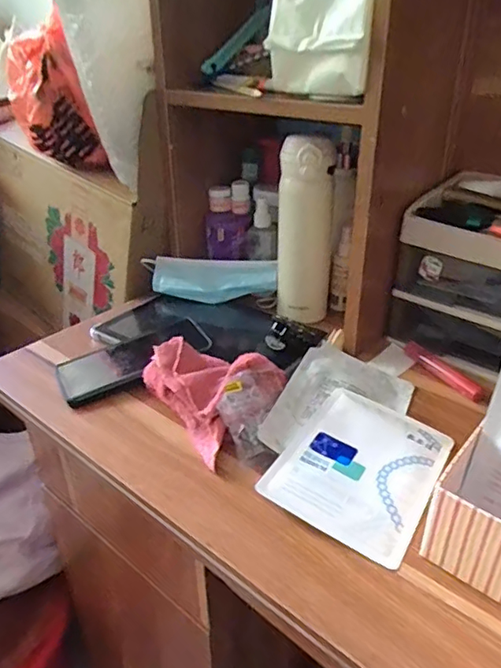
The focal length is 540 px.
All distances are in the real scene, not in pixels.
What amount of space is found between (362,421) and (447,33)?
38.8 cm

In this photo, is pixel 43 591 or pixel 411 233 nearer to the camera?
pixel 411 233

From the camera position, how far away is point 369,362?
0.598 metres

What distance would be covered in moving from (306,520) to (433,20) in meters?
0.460

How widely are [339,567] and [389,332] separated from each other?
1.089 feet

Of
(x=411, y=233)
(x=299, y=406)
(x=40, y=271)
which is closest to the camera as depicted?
(x=299, y=406)

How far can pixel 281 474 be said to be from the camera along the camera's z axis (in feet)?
1.411

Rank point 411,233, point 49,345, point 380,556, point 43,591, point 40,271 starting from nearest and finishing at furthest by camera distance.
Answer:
1. point 380,556
2. point 411,233
3. point 49,345
4. point 43,591
5. point 40,271

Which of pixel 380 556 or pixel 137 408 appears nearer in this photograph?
pixel 380 556

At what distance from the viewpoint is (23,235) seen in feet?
3.158

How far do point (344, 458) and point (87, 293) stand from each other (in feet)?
1.690

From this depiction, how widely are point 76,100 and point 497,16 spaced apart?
499 mm

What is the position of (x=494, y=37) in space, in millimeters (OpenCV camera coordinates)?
(257, -312, 565)

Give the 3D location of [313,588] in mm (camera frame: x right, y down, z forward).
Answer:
(42, 170, 359)

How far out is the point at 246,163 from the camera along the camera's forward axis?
74.6cm

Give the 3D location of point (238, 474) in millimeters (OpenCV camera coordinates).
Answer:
(-10, 117, 448)

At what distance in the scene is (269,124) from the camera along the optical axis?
2.411 ft

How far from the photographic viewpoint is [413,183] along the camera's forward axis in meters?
0.574

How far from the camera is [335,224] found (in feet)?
2.129

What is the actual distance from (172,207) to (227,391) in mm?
337

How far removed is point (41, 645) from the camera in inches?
29.06

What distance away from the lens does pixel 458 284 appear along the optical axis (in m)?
0.575
